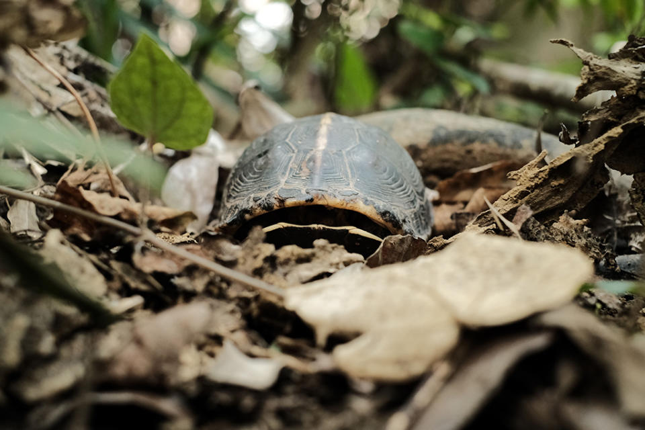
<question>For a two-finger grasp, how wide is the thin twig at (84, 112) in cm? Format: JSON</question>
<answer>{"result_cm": 0.3}</answer>
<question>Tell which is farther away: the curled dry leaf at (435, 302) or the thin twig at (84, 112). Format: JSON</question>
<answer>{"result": "thin twig"}</answer>
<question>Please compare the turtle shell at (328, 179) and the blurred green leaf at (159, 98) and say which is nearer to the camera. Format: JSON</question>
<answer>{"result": "blurred green leaf"}</answer>
